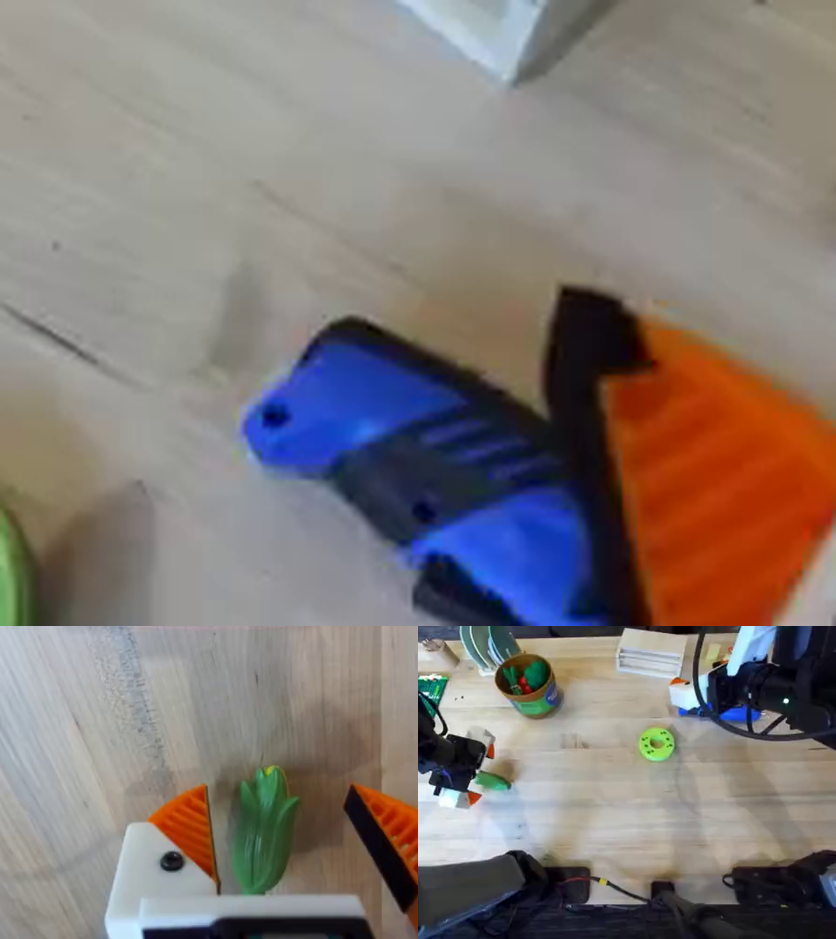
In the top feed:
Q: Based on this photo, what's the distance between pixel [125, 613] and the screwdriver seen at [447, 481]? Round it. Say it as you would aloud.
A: nine centimetres
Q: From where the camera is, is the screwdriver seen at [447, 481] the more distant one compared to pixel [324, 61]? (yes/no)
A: no
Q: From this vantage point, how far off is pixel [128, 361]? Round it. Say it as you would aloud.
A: thirty-five centimetres
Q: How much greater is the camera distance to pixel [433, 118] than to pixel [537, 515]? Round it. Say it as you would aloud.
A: seven centimetres
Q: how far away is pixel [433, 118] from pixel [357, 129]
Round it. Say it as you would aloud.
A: two centimetres
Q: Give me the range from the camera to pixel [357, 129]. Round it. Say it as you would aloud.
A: thirty-nine centimetres
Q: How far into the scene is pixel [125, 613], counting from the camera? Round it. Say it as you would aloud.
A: thirty-three centimetres
